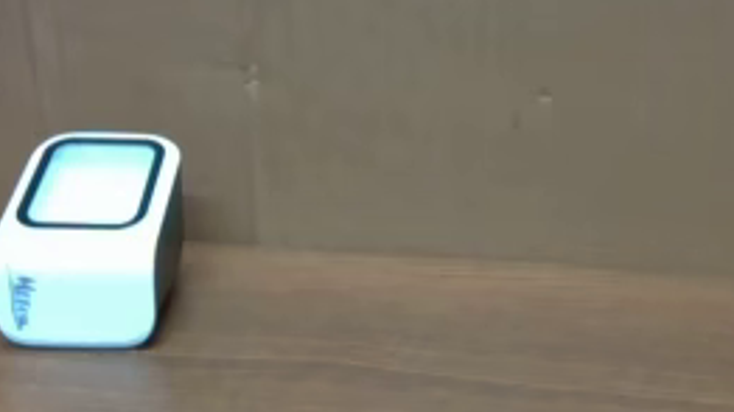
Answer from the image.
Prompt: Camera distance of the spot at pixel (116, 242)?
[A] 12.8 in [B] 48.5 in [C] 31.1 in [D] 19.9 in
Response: D

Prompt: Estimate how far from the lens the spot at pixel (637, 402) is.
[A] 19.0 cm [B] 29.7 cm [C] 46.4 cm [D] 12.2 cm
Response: C

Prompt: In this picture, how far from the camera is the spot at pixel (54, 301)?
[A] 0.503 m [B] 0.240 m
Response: A

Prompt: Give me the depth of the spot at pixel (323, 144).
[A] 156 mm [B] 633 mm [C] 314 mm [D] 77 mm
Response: B

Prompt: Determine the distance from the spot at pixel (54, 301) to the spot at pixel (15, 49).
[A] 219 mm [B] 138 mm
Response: A

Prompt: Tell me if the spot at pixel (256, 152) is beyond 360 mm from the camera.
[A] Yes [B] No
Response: A

